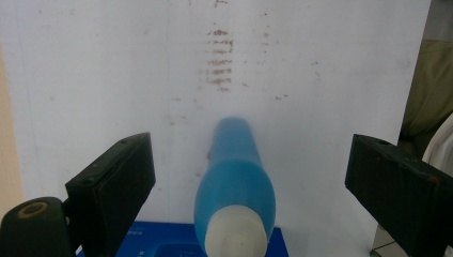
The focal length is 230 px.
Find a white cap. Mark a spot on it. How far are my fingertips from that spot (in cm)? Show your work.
Where the fingertips would meet: at (246, 144), depth ≈ 11.4 cm
White cap: at (236, 238), depth ≈ 11.1 cm
Ahead = object depth - fingertip depth = 11.1 - 11.4 = -0.3 cm
Right of the fingertips ≈ -0.5 cm
Down from the fingertips ≈ 4.5 cm
Distance = sqrt(ahead^2 + right^2 + down^2) = sqrt((-0.3)^2 + (-0.5)^2 + 4.5^2) = 4.5 cm
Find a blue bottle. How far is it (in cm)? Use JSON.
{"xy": [235, 200], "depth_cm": 13.1}
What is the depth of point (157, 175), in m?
0.314
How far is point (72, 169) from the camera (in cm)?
31.4
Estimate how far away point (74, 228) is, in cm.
6.3
